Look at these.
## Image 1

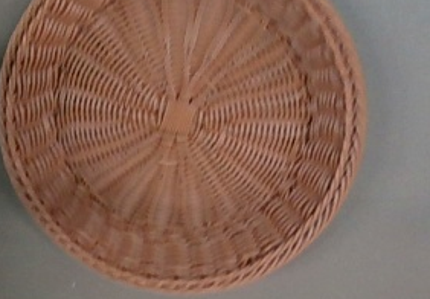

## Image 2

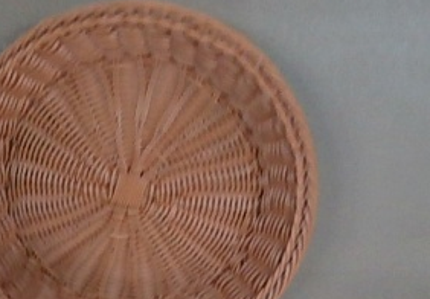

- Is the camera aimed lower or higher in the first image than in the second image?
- Lower
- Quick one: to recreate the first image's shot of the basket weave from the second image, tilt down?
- Yes
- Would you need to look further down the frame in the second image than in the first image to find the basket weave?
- Yes
